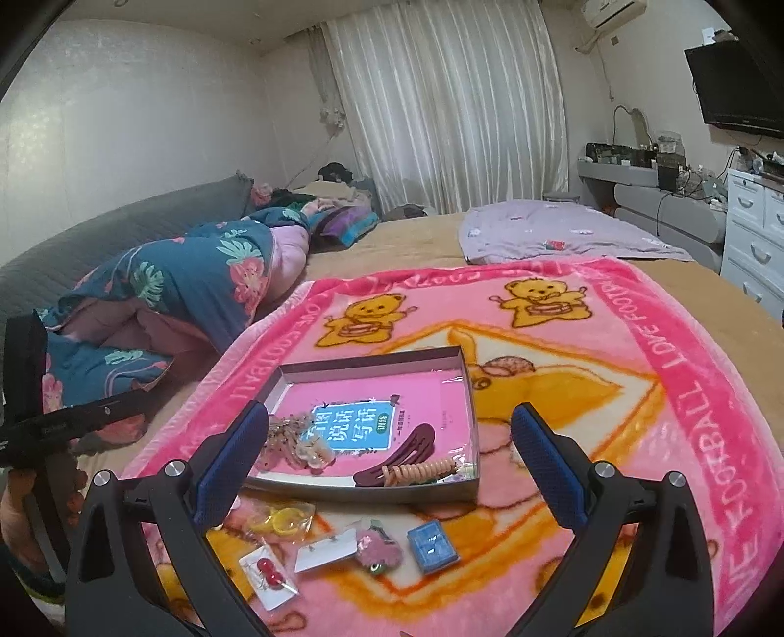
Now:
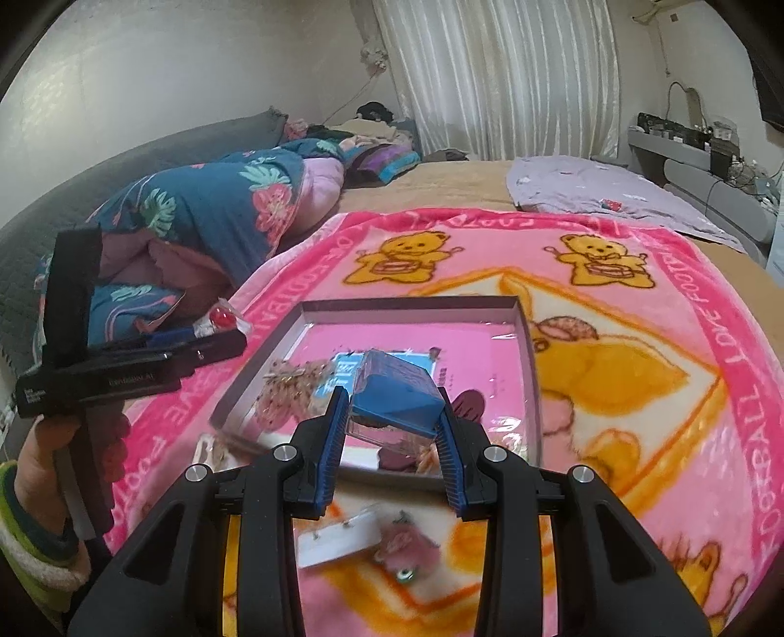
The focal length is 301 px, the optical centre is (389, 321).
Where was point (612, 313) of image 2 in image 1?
[549, 347]
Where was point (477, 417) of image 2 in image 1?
[429, 444]
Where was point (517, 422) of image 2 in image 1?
[464, 445]
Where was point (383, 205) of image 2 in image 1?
[346, 269]
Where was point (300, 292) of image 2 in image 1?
[278, 356]
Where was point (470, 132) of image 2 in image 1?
[426, 184]
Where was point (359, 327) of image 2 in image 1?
[331, 383]
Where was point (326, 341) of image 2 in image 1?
[304, 397]
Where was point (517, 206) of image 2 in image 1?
[467, 260]
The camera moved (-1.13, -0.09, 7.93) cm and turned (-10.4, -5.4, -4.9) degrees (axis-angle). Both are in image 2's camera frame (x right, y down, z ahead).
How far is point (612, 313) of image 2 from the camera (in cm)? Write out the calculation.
Match in image 1: (549, 347)
Lens distortion: too large to triangulate
Estimated depth ≈ 32.3 cm
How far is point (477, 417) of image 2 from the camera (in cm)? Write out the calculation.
Match in image 1: (429, 444)
Lens distortion: too large to triangulate
Estimated depth ≈ 24.2 cm
